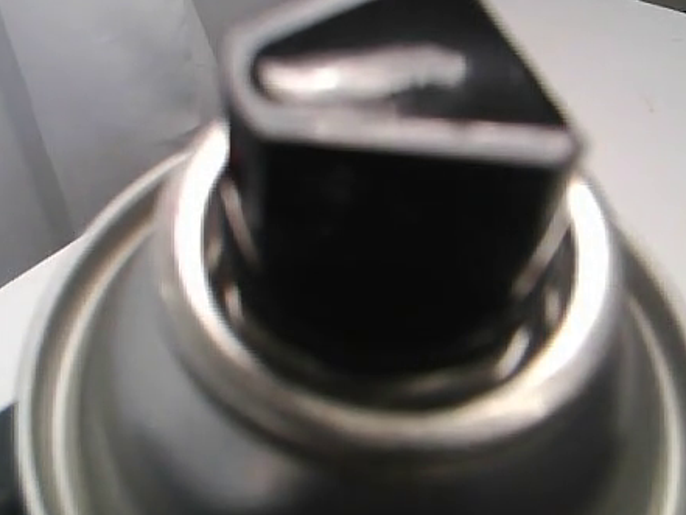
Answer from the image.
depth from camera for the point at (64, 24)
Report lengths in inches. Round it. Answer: 23
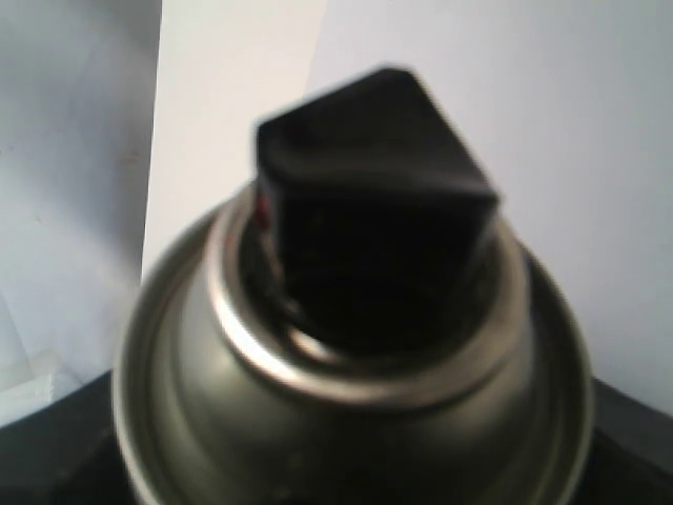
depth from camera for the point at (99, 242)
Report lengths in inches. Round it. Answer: 20
